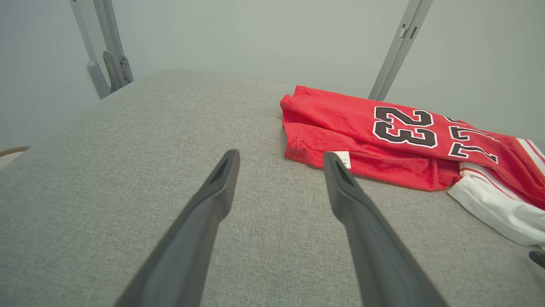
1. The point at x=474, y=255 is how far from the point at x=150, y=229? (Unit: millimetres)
About 307 millimeters
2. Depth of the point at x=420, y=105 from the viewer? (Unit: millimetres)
About 742 millimeters
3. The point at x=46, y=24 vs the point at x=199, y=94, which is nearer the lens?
The point at x=199, y=94
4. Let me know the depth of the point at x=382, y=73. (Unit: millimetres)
About 689 millimeters
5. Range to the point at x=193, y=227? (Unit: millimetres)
About 65 millimeters
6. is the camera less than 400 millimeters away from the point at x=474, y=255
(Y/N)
Y
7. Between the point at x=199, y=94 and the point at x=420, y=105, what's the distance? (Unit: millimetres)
About 771 millimeters
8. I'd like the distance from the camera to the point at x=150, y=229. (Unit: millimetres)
About 178 millimeters
